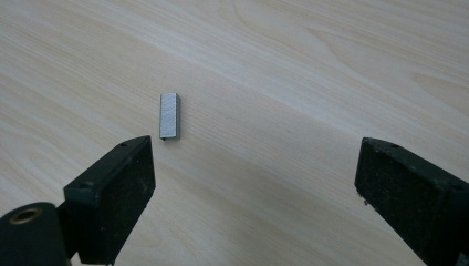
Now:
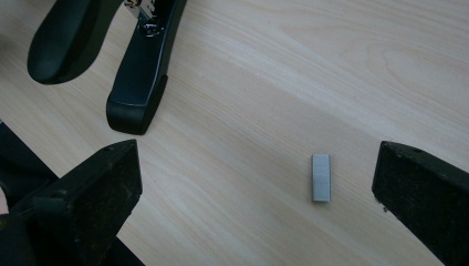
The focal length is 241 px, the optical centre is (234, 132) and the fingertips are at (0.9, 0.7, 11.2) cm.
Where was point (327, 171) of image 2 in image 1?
[174, 109]
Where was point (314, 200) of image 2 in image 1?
[161, 137]
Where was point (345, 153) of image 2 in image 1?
[197, 93]
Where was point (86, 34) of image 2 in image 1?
out of view
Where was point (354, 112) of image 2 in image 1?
[206, 55]
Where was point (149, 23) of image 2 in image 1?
out of view
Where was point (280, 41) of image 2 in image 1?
out of view
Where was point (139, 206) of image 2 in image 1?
out of view
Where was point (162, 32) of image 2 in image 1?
out of view
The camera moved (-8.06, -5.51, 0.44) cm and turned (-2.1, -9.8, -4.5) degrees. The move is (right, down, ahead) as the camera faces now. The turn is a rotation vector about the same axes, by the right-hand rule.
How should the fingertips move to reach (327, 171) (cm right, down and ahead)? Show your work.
Same point in image 1: (174, 109)
Lens distortion: small
Corrected for the turn = (174, 109) rotated by (2.1, 9.8, 4.5) degrees = (218, 98)
Shift in x = 218 - 327 = -109 px
Pixels from centre = 218 - 234 = -16 px
Depth = (focal length × move right - pixels from centre × move ahead) / shift = (241 × (-8.06) - (-16) × 0.44) / (-109) = (-1942.46 - (-7.04)) / (-109) = -1935.42 / (-109) = 17.8 cm
Right of the camera = (x - centre x) × depth / focal length = (327 - 234) × 17.8 / 241 = 6.9 cm
Down from the camera = (y - centre y) × depth / focal length = (171 - 132) × 17.8 / 241 = 2.9 cm
From the fingertips = (right, down, depth) - fingertips = (6.9, 2.9, 17.8) - (0.9, 0.7, 11.2) = (6.0, 2.2, 6.6) cm
Is that point where the fingertips would close? no
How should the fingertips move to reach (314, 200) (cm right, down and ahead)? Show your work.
Same point in image 1: (161, 137)
Lens distortion: small
Corrected for the turn = (161, 137) rotated by (2.1, 9.8, 4.5) degrees = (204, 124)
Shift in x = 204 - 314 = -110 px
Pixels from centre = 204 - 234 = -30 px
Depth = (focal length × move right - pixels from centre × move ahead) / shift = (241 × (-8.06) - (-30) × 0.44) / (-110) = (-1942.46 - (-13.2)) / (-110) = -1929.26 / (-110) = 17.5 cm
Right of the camera = (x - centre x) × depth / focal length = (314 - 234) × 17.5 / 241 = 5.8 cm
Down from the camera = (y - centre y) × depth / focal length = (200 - 132) × 17.5 / 241 = 4.9 cm
From the fingertips = (right, down, depth) - fingertips = (5.8, 4.9, 17.5) - (0.9, 0.7, 11.2) = (4.9, 4.2, 6.3) cm
Is that point where the fingertips would close? no
